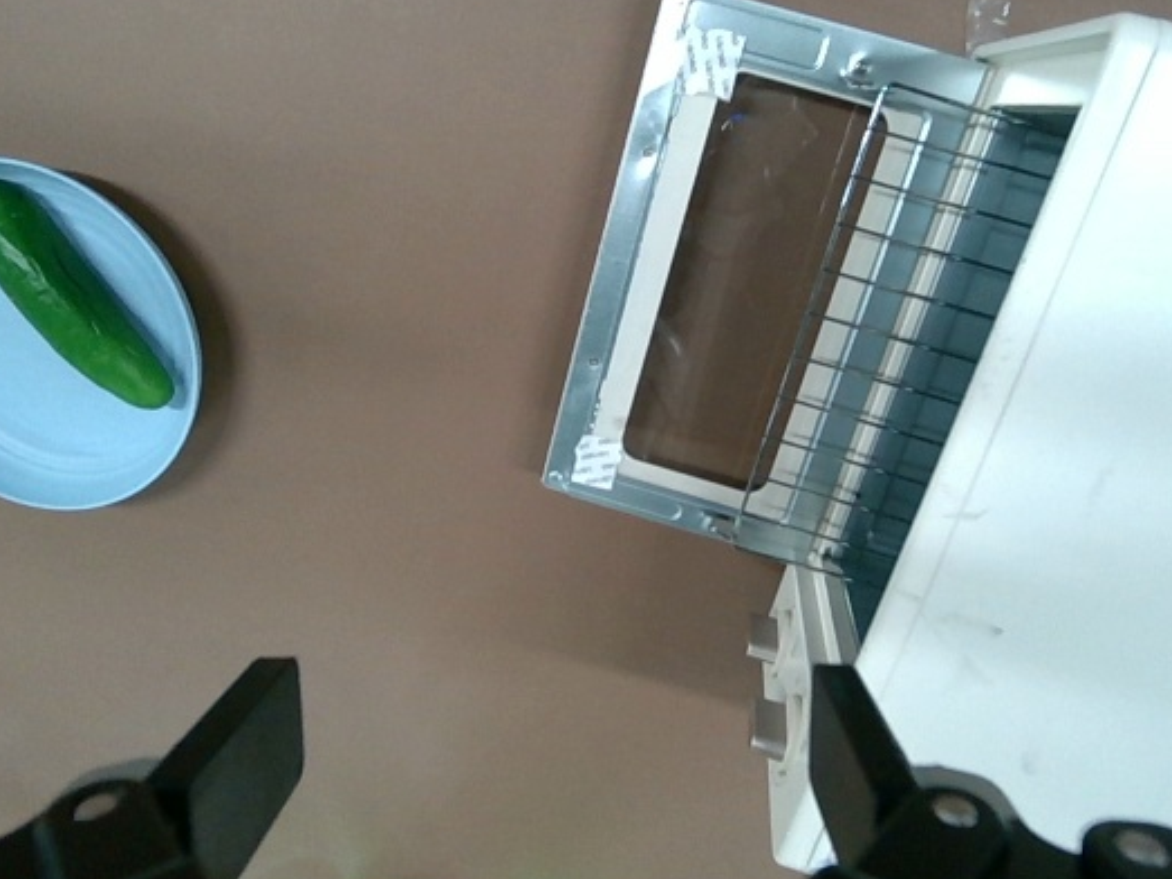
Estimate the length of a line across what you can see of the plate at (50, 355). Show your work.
Real size ≈ 21.9 cm
Endpoints: (50, 171), (50, 507)
Apparent size = 507 - 171 = 336 px
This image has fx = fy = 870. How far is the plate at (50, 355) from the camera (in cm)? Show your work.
Depth = focal length · real size / apparent size = 870 · 21.9 / 336 = 56.7 cm
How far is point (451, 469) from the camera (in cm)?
55.7
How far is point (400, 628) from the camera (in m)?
0.597
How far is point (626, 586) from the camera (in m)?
0.571
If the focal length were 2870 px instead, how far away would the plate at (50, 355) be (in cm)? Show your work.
Depth = focal length · real size / apparent size = 2870 · 21.9 / 336 = 187.1 cm
